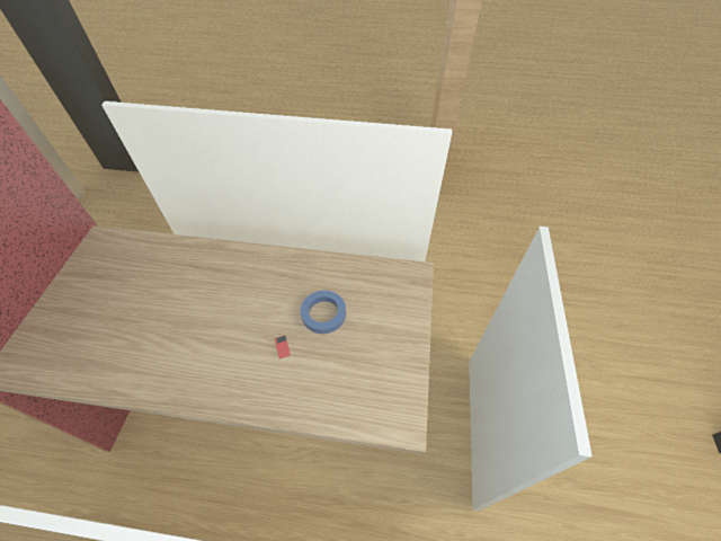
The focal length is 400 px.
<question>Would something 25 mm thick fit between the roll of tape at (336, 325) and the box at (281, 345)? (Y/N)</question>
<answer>Y.</answer>
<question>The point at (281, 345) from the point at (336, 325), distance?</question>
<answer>142 mm.</answer>
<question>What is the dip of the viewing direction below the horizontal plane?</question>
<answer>53°.</answer>
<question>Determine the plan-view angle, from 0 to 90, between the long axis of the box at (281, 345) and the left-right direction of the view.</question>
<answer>71°.</answer>
